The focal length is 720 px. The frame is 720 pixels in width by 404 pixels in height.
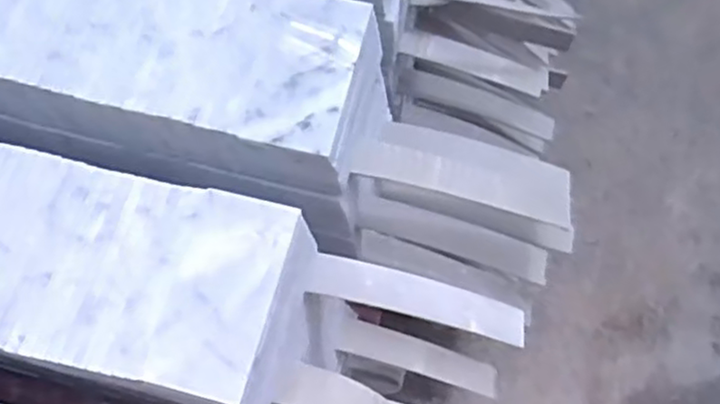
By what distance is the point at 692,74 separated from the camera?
144.8cm

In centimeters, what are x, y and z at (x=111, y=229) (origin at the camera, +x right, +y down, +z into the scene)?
(-19.6, 2.2, 56.6)

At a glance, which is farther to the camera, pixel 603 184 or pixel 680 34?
pixel 680 34

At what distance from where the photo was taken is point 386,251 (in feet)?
2.703

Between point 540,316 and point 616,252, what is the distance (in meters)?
0.203

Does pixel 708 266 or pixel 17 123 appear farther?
pixel 708 266

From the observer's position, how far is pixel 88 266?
0.555m

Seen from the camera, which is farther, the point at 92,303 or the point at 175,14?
the point at 175,14

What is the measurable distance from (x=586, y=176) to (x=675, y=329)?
0.310 meters

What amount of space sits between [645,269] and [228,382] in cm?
99.2

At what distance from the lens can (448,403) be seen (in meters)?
1.163

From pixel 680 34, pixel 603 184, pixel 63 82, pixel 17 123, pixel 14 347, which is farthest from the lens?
pixel 680 34

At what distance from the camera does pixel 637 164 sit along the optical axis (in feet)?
4.533

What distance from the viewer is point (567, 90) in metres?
1.435

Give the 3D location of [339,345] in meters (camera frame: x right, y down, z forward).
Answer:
(-0.022, 0.157, 0.786)

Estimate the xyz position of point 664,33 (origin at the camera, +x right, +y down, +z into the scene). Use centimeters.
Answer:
(63.4, -35.2, 149.9)

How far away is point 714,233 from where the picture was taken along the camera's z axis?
1356 millimetres

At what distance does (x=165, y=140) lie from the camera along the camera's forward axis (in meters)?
0.632

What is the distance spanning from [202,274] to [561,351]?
83.5 cm

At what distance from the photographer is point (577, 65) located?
56.57 inches

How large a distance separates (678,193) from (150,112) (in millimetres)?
1107

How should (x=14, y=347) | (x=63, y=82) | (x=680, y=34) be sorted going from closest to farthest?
(x=14, y=347) → (x=63, y=82) → (x=680, y=34)

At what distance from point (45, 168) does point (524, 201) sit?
16.98 inches
